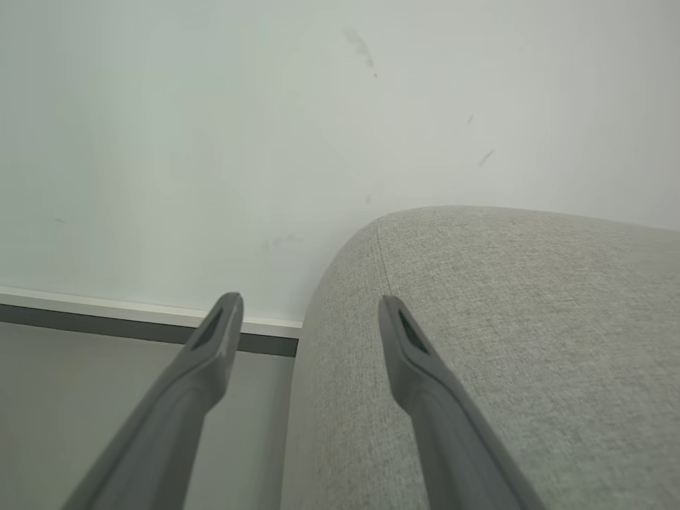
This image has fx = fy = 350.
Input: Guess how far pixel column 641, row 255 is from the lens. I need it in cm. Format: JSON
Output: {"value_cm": 20.1}
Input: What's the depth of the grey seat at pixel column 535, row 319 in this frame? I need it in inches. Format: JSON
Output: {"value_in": 5.8}
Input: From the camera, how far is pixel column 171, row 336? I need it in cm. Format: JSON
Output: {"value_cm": 50.9}
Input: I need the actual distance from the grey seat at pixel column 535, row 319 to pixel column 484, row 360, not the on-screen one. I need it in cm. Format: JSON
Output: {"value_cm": 3.3}
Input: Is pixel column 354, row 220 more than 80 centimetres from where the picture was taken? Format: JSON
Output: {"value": false}
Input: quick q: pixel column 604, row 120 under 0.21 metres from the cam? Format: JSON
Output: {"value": false}
